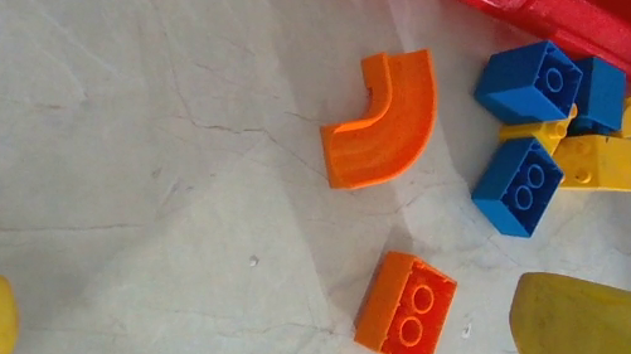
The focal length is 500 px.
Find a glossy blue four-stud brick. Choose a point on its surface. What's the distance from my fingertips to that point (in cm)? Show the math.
Where the fingertips would meet: at (262, 302), depth ≈ 9.3 cm
Glossy blue four-stud brick: at (602, 88), depth ≈ 29.7 cm
Ahead = object depth − fingertip depth = 29.7 − 9.3 = 20.4 cm
Right of the fingertips ≈ 20.8 cm
Down from the fingertips ≈ -5.1 cm
Straight-line distance = √(ahead² + right² + down²) = √(20.4² + 20.8² + (-5.1)²) = 29.6 cm
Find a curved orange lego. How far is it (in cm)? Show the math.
Location: (370, 150)
Opposite edges: (372, 57), (387, 179)
Span in the image = √((387 − 372)² + (179 − 57)²) = 123 px
Real span ≈ 6.3 cm
Depth = focal length × real span ÷ span in the image = 500 × 6.3 ÷ 123 = 25.6 cm
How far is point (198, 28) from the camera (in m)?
0.23
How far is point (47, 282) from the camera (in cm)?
19.1
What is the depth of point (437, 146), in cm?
27.9
